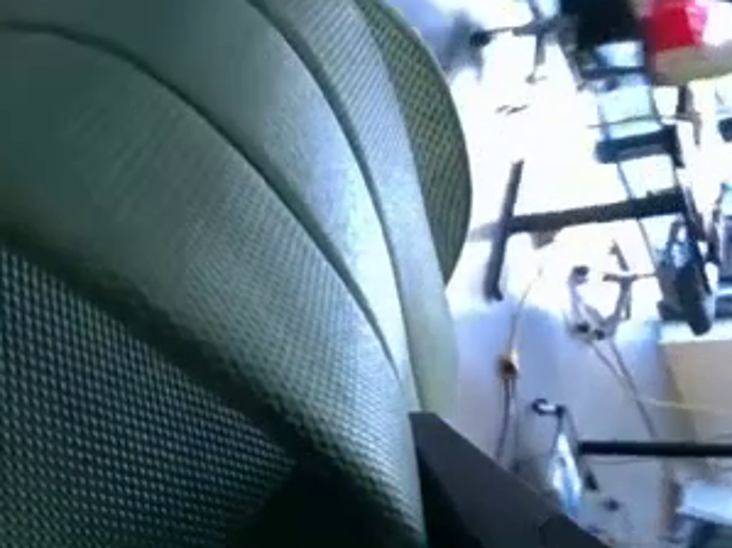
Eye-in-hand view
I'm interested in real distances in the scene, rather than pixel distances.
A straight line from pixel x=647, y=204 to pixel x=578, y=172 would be 0.69 metres long.
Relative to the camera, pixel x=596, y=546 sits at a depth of 0.07 metres.
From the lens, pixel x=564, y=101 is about 3.86 metres away.
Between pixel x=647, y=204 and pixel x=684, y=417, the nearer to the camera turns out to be pixel x=647, y=204.
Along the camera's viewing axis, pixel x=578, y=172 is 3.94 metres out.
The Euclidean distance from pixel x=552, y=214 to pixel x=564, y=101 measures 0.63 metres.
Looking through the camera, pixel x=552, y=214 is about 3.58 metres away.
